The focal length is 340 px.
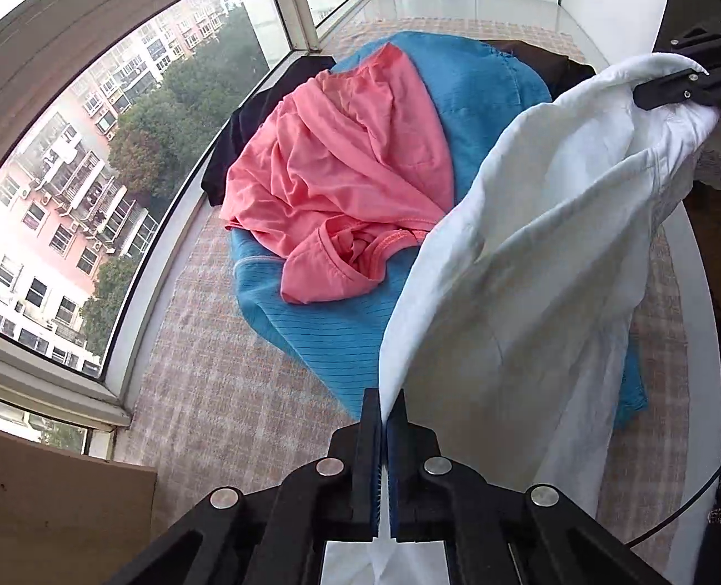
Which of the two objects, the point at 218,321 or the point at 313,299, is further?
the point at 218,321

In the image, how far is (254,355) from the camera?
346mm

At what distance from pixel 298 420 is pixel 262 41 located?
74.6cm

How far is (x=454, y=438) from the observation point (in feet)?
0.424

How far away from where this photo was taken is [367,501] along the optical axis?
0.215 feet

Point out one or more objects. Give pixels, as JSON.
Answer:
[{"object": "white shirt", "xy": [546, 265]}]

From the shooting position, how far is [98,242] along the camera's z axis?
14.79 inches

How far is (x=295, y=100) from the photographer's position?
32.1 centimetres

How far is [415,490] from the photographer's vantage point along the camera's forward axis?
0.068 metres

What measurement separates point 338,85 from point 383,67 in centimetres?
5.0

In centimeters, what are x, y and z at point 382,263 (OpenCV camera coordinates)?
(1.7, -2.3, 26.5)

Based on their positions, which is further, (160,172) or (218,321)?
(160,172)

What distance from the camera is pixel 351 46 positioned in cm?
64.7

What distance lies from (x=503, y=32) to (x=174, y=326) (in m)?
0.922

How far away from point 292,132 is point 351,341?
207 millimetres

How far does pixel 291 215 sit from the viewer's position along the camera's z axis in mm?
292

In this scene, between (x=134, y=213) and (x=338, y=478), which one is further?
(x=134, y=213)

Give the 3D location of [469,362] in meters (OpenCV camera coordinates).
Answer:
(0.041, 0.026, 0.123)
